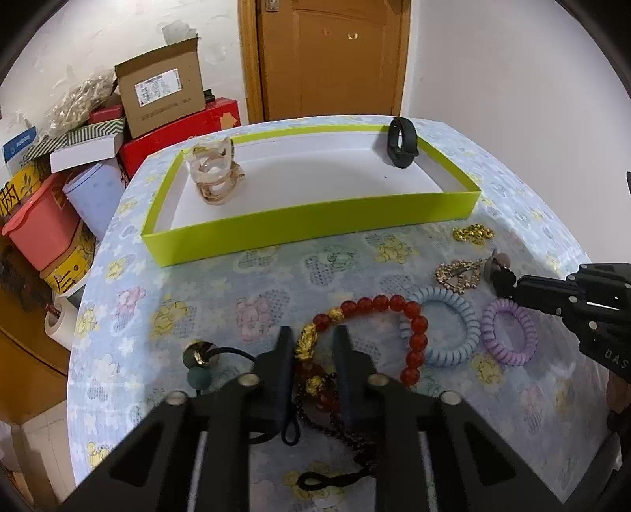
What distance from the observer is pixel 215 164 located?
19.0cm

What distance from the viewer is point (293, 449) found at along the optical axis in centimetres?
9.1

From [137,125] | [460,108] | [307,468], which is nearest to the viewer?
[307,468]

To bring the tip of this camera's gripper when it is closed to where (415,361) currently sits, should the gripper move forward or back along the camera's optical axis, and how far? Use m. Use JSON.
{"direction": "back", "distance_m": 0.025}

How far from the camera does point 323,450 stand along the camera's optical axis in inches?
3.58

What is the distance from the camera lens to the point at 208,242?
0.494 feet

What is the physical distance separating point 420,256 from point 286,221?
0.098m

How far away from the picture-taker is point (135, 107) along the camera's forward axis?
41.8 cm

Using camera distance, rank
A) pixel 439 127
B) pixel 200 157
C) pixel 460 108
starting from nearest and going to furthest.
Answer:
pixel 200 157 < pixel 439 127 < pixel 460 108

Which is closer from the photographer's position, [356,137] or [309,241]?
[309,241]

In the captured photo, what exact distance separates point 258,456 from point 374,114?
4.667 feet

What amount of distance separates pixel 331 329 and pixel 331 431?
5.6 centimetres

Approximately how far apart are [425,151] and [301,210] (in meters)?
0.190

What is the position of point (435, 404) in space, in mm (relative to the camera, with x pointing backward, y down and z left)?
(-64, 45, -41)

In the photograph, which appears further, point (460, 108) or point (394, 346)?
point (460, 108)

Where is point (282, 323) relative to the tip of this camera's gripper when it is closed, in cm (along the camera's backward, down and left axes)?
(-0.3, -0.5, 1.6)

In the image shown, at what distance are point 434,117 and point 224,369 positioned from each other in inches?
60.13

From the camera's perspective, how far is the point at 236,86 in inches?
26.55

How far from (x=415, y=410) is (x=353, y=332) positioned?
0.230ft

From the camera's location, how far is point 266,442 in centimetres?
9.3

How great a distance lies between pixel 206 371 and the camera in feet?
0.354

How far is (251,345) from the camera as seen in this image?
4.92 inches

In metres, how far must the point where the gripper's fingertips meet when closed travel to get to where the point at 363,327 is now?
0.029

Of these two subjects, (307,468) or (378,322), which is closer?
(307,468)

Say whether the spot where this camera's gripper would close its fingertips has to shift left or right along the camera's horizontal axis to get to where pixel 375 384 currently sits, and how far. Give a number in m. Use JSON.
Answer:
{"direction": "right", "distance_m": 0.022}

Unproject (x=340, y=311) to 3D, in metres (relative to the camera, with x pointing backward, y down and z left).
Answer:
(-0.132, 0.023, -0.016)

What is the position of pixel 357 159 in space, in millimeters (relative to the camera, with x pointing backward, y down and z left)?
(-250, -125, -51)
